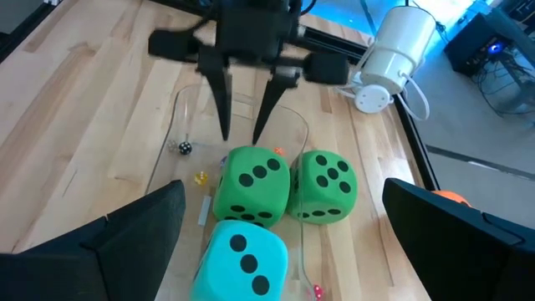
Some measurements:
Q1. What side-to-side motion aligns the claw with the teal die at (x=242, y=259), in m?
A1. 0.032 m left.

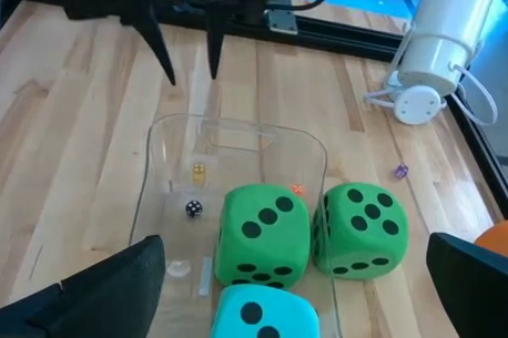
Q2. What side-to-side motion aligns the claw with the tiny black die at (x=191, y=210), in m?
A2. 0.098 m left.

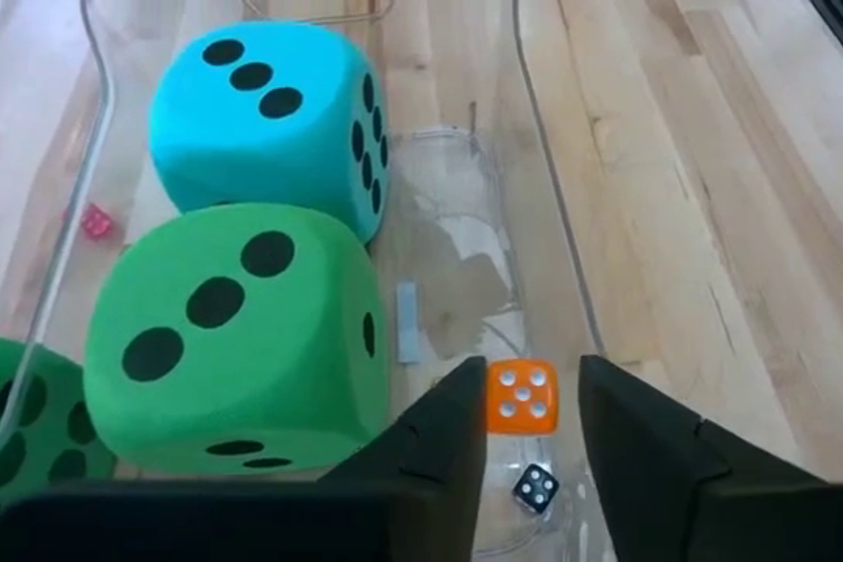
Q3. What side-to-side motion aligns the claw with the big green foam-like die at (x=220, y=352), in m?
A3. 0.087 m left.

